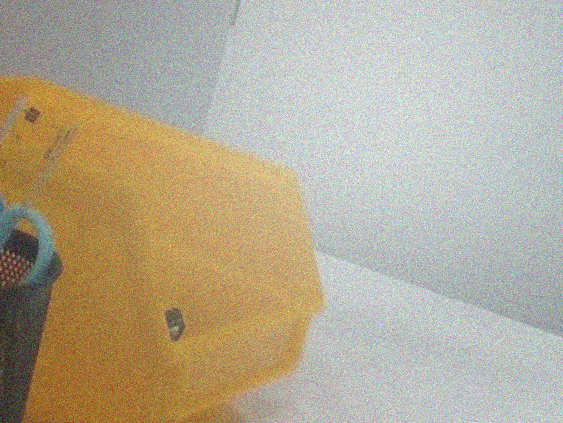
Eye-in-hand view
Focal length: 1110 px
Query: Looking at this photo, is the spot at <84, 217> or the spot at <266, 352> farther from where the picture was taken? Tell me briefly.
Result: That's the spot at <266, 352>.
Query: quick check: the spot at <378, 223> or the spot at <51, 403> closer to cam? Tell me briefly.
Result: The spot at <51, 403>, by the look of it.
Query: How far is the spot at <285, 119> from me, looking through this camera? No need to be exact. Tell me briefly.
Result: Approximately 96 centimetres.
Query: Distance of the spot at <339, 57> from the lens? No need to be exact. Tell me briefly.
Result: Roughly 95 centimetres.
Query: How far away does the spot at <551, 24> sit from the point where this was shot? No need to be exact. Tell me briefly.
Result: Looks like 92 centimetres.
